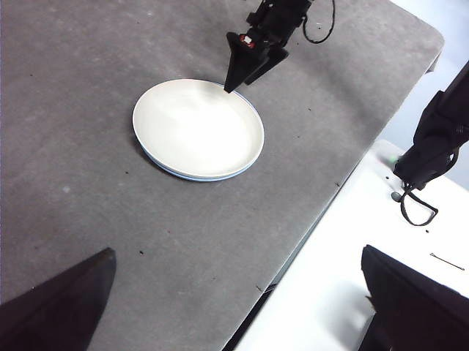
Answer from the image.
Prompt: From this photo, how wide is the white plate? No need to be exact. Use a full sentence.
Response: The true width of the white plate is 0.20 meters.

Prompt: Tell me how far it is between the desk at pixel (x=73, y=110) and the white plate at pixel (x=198, y=127). No need to be exact. Use a full sentence.
Response: The distance from the desk to the white plate is 0.19 meters.

Prompt: Let me know the depth of the desk. No need to be exact. Use a full sentence.
Response: By my estimate, the desk is 0.52 meters from the camera.

